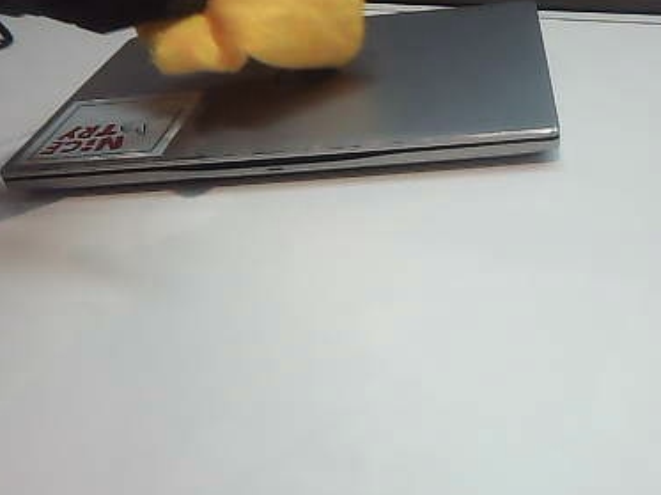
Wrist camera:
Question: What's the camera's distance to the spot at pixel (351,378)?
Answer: 31.8 cm.

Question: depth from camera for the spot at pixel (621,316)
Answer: The camera is 31.9 cm from the spot at pixel (621,316).

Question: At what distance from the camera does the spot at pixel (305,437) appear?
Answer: Close to 29.6 cm.

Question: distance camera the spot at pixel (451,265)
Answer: That's 37.1 cm.

